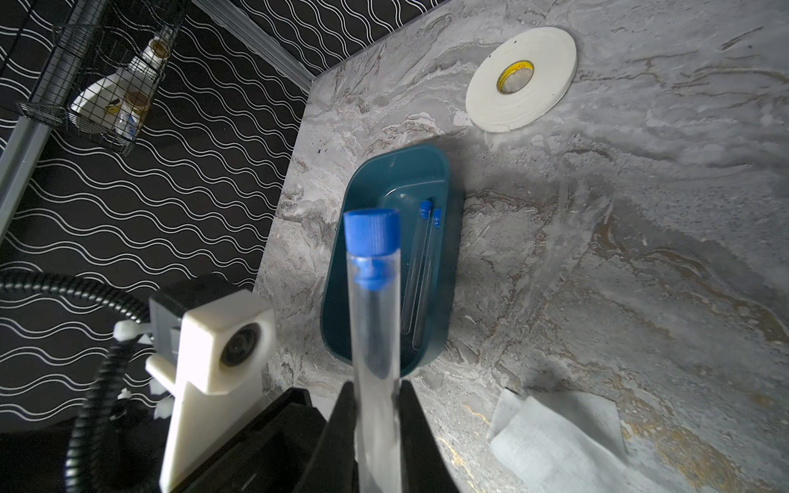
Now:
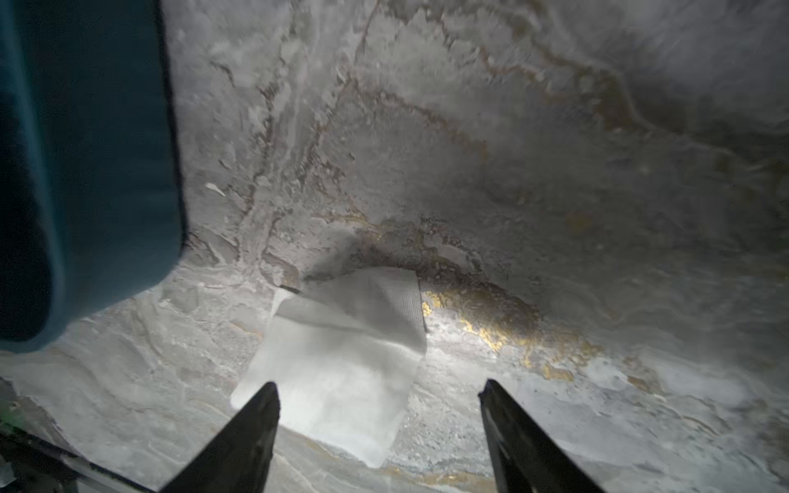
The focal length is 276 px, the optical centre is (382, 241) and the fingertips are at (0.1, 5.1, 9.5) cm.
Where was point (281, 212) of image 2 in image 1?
[513, 341]
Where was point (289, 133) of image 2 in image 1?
[525, 299]
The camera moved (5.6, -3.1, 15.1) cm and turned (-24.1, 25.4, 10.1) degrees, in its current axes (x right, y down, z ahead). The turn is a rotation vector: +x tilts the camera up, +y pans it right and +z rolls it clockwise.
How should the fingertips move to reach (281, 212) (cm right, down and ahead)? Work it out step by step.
Match in image 1: (513, 341)
Lens distortion: small
With the camera's turn undone = (513, 341) rotated by (24.1, -25.4, -10.1) degrees = (382, 205)
Parallax in x = 382 - 281 = 101 px
Pixels from centre = 382 - 382 = 0 px
Depth = (focal length × move right - pixels from centre × move ahead) / parallax = (276 × 5.6 - 0 × 15.1) / 101 = (1545.6 - 0) / 101 = 1545.6 / 101 = 15.3 cm
Right of the camera = (x - centre x) × depth / focal length = (281 - 382) × 15.3 / 276 = -5.6 cm
Down from the camera = (y - centre y) × depth / focal length = (212 - 241) × 15.3 / 276 = -1.6 cm
From the fingertips = (right, down, depth) - fingertips = (-5.6, -1.6, 15.3) - (0.1, 5.1, 9.5) = (-5.7, -6.7, 5.8) cm
Would closing now pinch that exact spot? no
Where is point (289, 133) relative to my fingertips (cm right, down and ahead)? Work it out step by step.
Match in image 1: (525, 299)
Lens distortion: small
With the camera's turn undone = (525, 299) rotated by (24.1, -25.4, -10.1) degrees = (389, 167)
Parallax in x = 389 - 289 = 100 px
Pixels from centre = 389 - 382 = 7 px
Depth = (focal length × move right - pixels from centre × move ahead) / parallax = (276 × 5.6 - 7 × 15.1) / 100 = (1545.6 - 105.7) / 100 = 1439.9 / 100 = 14.4 cm
Right of the camera ≈ -4.8 cm
Down from the camera ≈ -5.2 cm
From the fingertips = (right, down, depth) - fingertips = (-4.8, -5.2, 14.4) - (0.1, 5.1, 9.5) = (-4.9, -10.3, 4.9) cm
Would closing now pinch that exact spot? no
